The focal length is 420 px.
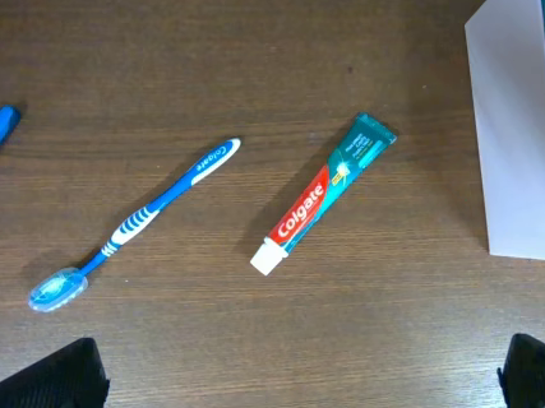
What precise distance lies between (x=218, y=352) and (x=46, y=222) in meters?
0.161

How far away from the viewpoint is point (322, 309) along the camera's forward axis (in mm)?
313

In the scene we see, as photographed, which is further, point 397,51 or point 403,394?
point 397,51

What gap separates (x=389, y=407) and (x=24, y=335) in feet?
0.909

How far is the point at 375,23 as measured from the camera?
33.0 centimetres

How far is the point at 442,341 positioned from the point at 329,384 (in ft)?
0.306

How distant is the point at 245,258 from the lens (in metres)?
0.317

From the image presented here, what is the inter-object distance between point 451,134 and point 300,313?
185 mm

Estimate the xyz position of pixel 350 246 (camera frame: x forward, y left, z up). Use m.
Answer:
(0.317, -0.061, -0.033)

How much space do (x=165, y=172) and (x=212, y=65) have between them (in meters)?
0.091

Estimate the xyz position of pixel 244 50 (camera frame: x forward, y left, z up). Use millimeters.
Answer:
(330, 21, 120)

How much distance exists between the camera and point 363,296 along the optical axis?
1.028ft

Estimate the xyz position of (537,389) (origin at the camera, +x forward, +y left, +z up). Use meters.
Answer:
(0.077, -0.053, -0.037)

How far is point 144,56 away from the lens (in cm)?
33.1

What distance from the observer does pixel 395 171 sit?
0.320 m

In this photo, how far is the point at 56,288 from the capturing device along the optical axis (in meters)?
0.303

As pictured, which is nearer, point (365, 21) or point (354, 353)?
point (354, 353)

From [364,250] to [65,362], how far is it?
258 mm

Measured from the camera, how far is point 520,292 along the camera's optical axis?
12.26 inches

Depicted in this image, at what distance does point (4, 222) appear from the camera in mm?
322
